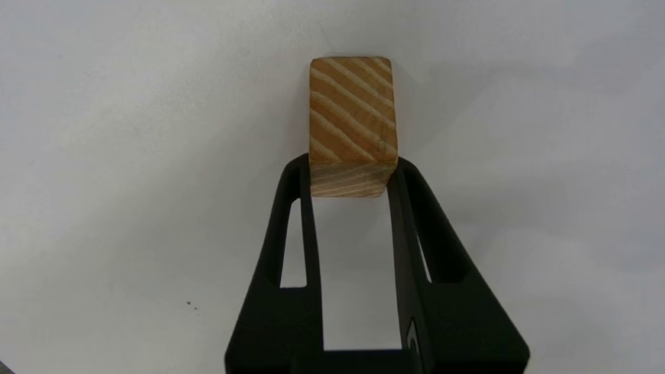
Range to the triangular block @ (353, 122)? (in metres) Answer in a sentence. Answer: The distance from the camera to the triangular block @ (353, 122) is 0.107 metres.
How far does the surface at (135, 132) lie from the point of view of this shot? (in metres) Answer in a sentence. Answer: The distance between the lens and the surface at (135, 132) is 0.143 metres.
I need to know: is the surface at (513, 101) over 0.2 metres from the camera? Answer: No.
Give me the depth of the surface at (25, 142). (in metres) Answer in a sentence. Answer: The surface at (25, 142) appears at a camera distance of 0.152 metres.
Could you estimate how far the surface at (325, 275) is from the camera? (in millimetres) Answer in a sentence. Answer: From the viewpoint of this photo, the surface at (325, 275) is 159 millimetres away.
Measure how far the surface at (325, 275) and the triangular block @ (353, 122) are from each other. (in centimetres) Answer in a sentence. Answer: Taking depth into account, the surface at (325, 275) and the triangular block @ (353, 122) are 7.6 centimetres apart.
